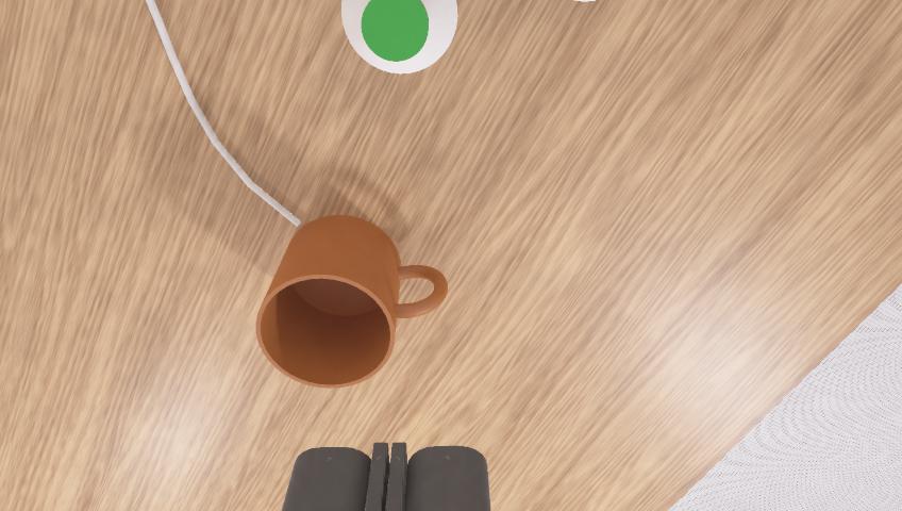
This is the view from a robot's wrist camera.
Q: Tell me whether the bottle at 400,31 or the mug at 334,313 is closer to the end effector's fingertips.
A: The bottle
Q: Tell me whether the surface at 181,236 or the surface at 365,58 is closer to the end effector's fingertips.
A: The surface at 365,58
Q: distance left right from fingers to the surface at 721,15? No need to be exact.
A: 191 millimeters to the right
